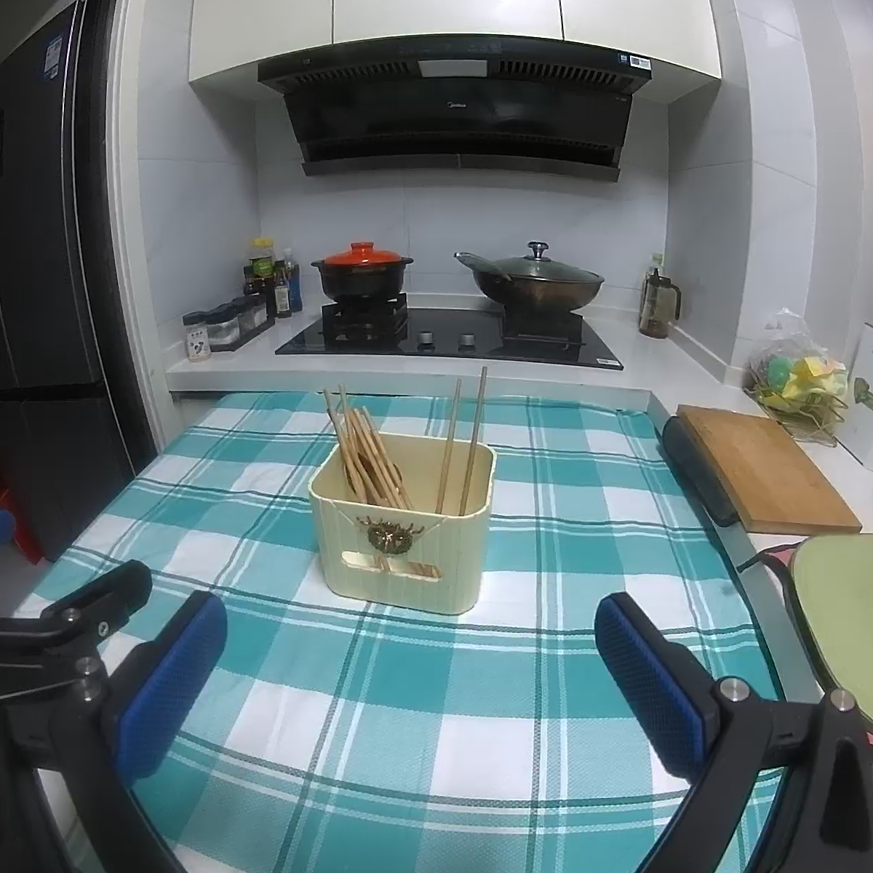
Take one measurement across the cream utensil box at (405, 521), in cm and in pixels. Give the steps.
True span ≈ 15.4 cm
Edge pixels: (312, 510), (487, 531)
Apparent span = √((487 - 312)² + (531 - 510)²) = 176 px
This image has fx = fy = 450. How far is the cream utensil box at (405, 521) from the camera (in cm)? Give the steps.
Distance from the camera = focal length · true span / apparent span = 450 · 15.4 / 176 = 39.4 cm
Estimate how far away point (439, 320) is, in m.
1.133
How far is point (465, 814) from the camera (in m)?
0.246
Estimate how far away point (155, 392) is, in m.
0.871
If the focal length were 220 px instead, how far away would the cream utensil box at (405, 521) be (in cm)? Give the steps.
Distance from the camera = focal length · true span / apparent span = 220 · 15.4 / 176 = 19.2 cm
